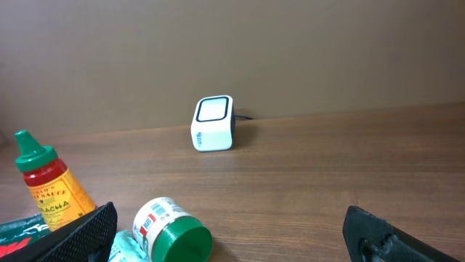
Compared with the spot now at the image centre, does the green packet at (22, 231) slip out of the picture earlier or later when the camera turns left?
later
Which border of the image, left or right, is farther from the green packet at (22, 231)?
right
